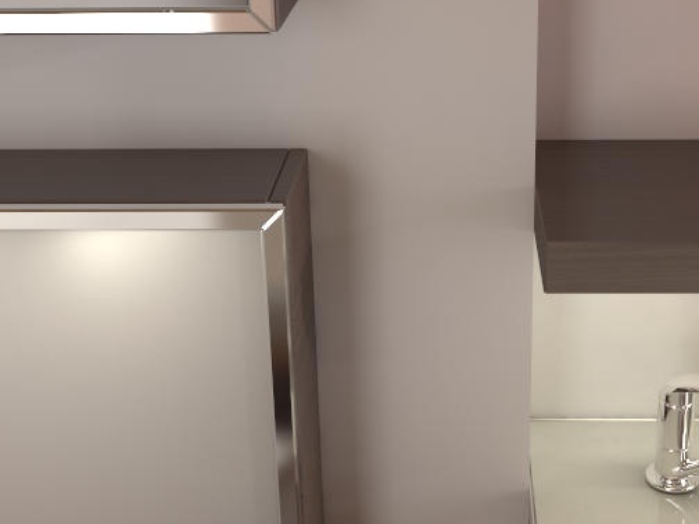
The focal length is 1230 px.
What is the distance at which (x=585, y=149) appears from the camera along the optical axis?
131 centimetres

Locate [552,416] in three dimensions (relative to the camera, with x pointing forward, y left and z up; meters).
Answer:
(1.49, -0.25, -0.19)

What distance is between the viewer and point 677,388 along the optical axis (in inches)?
50.6

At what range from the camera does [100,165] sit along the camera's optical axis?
1186mm

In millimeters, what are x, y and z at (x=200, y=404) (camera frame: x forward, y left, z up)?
(1157, 136, -130)

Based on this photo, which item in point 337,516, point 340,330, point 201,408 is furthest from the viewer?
point 337,516

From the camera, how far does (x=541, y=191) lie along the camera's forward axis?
47.1 inches

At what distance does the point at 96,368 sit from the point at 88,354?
0.05 ft

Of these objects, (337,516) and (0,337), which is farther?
(337,516)

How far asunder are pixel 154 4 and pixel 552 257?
1.33 ft

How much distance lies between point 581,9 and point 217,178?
0.44 metres

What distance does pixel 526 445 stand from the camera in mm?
1330

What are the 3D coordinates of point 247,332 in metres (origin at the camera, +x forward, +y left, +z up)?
(1.12, 0.09, -0.06)

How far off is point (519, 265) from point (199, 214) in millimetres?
353

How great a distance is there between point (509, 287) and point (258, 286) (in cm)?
29

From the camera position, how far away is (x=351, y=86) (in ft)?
3.90

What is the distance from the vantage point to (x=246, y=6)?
1005 mm

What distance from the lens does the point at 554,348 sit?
1.45 metres

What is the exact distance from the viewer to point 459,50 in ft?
3.82

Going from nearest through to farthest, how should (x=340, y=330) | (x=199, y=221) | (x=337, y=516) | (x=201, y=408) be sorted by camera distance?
1. (x=199, y=221)
2. (x=201, y=408)
3. (x=340, y=330)
4. (x=337, y=516)

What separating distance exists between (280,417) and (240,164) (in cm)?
24

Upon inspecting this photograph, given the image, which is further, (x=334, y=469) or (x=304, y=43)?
(x=334, y=469)

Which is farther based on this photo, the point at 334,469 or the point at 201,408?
the point at 334,469
